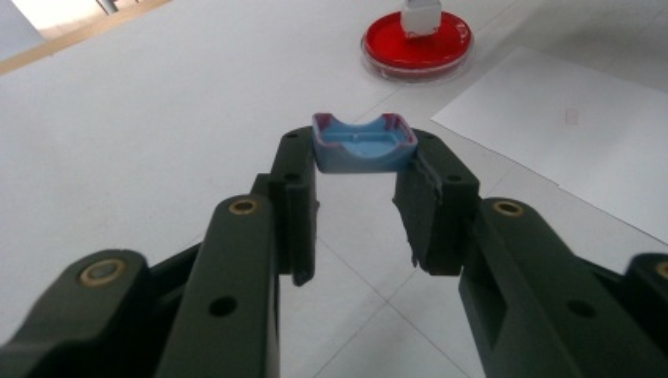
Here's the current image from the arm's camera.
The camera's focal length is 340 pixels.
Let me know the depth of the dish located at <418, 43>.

Approximately 0.245 metres.

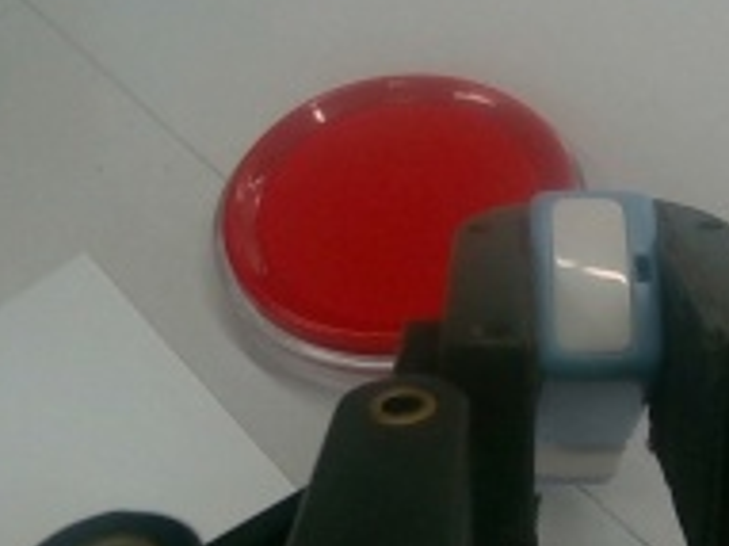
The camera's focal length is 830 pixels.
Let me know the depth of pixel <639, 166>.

Approximately 0.192 metres.

